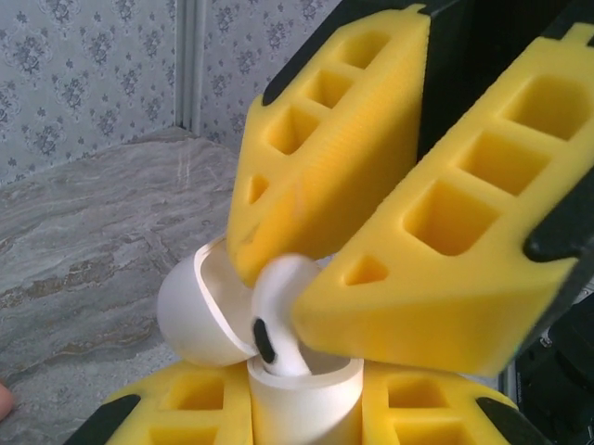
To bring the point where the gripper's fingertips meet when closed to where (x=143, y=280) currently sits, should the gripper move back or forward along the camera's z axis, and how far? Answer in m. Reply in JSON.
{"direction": "forward", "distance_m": 0.344}

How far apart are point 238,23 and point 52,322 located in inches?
24.54

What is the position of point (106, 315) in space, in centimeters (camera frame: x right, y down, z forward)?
(-20.3, 10.0, 38.8)

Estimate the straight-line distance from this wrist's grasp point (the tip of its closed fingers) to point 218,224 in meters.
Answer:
0.48

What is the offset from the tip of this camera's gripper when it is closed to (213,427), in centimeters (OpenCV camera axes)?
(-1.5, -0.2, -3.6)

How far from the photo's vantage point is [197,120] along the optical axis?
858 mm

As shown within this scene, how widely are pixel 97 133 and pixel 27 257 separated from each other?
1.041 feet

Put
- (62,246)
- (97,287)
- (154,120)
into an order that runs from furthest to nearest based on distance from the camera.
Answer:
(154,120) > (62,246) > (97,287)

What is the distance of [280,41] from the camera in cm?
70.3

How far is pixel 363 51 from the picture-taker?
7.9 cm

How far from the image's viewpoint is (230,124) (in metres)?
0.83

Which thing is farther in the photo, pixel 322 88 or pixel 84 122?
pixel 84 122

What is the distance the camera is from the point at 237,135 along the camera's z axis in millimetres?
841

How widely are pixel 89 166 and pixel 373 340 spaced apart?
66.8 cm

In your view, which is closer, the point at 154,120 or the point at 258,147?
the point at 258,147

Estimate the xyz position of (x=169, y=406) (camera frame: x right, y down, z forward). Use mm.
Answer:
(-22, 32, 62)

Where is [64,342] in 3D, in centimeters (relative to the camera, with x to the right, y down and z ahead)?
(-22.6, 11.8, 35.4)

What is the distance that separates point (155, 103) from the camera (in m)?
0.77

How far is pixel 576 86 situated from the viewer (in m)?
0.05

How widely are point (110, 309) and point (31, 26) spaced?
1.349ft

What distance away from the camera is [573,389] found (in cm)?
34.8

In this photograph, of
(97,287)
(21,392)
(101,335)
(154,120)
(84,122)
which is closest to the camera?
(21,392)

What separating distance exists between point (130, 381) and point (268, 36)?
64.1cm

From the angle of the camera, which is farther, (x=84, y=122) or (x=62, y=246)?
(x=84, y=122)

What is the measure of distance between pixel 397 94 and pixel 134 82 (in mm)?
742

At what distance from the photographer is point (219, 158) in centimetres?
72.3

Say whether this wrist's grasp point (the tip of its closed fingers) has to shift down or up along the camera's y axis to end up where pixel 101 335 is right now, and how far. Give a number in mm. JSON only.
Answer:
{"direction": "down", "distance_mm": 80}
